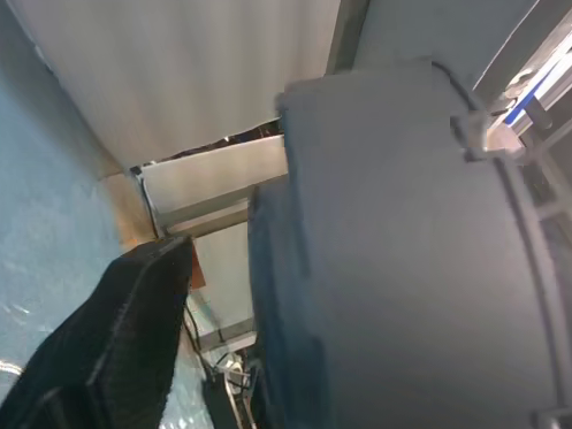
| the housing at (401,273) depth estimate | 0.064 m |
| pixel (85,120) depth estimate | 0.764 m |
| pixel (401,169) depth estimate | 0.067 m |
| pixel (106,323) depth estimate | 0.067 m |
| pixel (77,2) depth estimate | 0.594 m |
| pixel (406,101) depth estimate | 0.072 m |
